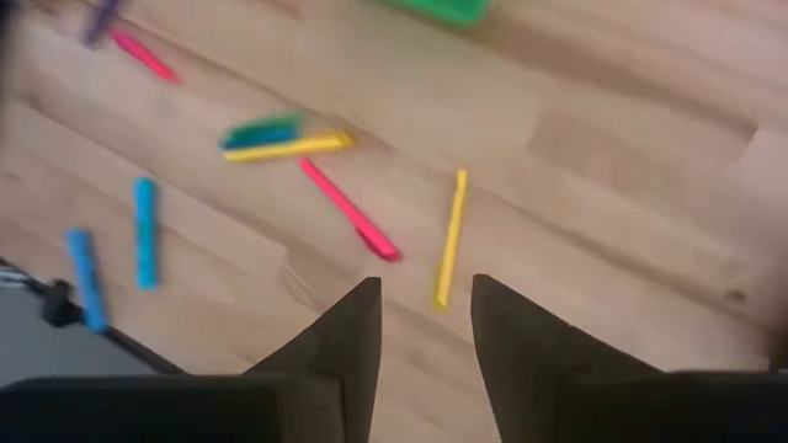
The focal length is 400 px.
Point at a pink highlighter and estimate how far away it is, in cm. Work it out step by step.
Location: (378, 244)
Endpoints: (299, 163), (395, 260)
Span in the image = sqrt((395 - 299)^2 + (260 - 163)^2) = 136 px
Real span: about 13.4 cm
Depth = focal length * real span / span in the image = 400 * 13.4 / 136 = 39.4 cm
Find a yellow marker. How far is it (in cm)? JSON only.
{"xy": [333, 142], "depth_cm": 37.6}
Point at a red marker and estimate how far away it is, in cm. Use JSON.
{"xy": [127, 42], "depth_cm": 42.1}
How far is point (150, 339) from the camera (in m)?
0.466
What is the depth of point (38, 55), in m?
0.450
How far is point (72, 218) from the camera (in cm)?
46.9
